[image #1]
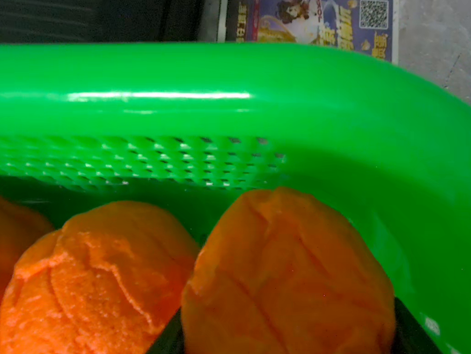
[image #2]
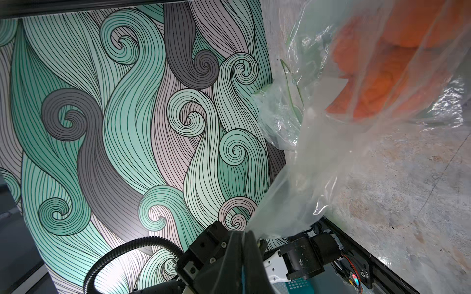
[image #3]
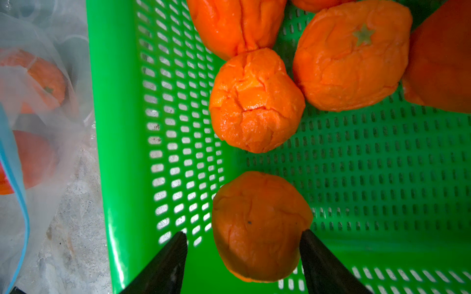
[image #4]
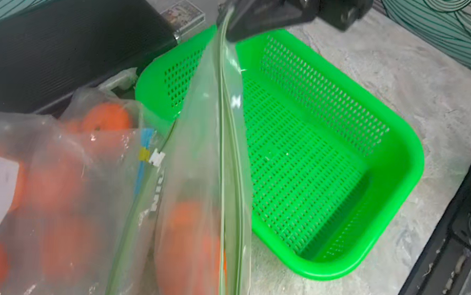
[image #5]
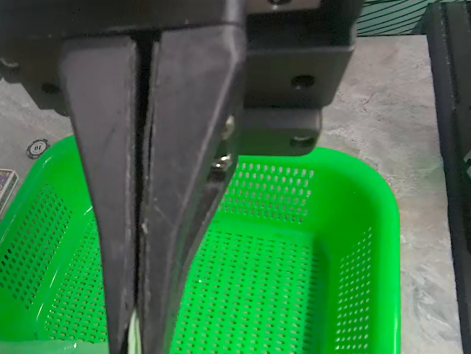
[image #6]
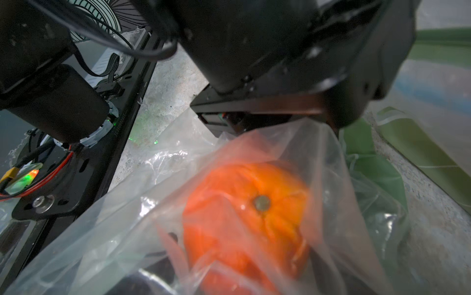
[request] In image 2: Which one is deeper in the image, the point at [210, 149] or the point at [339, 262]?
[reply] point at [210, 149]
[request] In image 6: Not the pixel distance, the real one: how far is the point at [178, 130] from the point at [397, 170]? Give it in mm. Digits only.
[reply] 210
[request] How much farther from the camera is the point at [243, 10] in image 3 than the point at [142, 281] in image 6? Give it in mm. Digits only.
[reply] 34
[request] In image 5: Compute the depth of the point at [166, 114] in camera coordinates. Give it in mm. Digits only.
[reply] 100
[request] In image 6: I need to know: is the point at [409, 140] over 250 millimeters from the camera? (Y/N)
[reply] N
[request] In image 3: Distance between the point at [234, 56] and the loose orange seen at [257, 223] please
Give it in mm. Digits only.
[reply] 98
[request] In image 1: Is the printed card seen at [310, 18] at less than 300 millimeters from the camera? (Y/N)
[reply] Y
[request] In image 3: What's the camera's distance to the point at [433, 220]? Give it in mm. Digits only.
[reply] 119
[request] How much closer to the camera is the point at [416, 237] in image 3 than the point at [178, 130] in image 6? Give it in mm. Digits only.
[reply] 71
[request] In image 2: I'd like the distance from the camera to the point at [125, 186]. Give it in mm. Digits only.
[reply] 590
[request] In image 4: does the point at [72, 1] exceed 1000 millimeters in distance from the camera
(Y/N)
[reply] N
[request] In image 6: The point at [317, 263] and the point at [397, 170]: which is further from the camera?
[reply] point at [397, 170]
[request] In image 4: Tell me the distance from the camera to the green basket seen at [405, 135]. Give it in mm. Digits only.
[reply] 481
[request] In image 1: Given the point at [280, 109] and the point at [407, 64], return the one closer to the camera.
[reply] point at [280, 109]
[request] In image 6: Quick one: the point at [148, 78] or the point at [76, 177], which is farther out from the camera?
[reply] point at [148, 78]
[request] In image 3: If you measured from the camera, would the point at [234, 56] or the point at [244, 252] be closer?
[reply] point at [244, 252]
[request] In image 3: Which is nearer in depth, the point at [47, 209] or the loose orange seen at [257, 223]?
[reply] loose orange seen at [257, 223]
